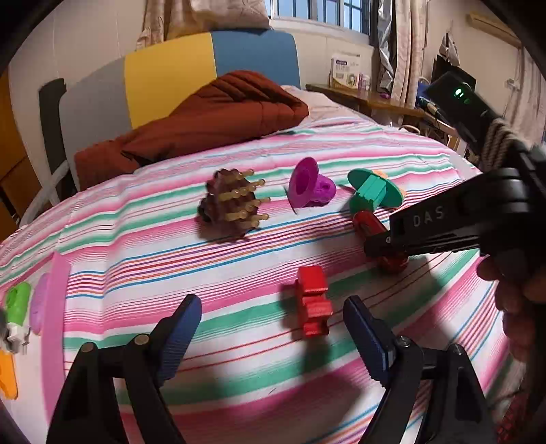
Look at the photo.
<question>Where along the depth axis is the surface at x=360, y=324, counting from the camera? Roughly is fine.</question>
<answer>It's roughly 9 centimeters from the lens.</answer>
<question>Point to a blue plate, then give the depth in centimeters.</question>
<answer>No blue plate in view, so I can't say.</answer>
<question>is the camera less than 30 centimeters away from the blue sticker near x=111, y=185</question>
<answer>I can't spot any blue sticker.</answer>
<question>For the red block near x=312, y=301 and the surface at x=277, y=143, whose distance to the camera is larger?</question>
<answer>Farther: the surface at x=277, y=143</answer>
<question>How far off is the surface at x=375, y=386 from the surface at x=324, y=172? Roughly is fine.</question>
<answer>My estimate is 27 centimeters.</answer>
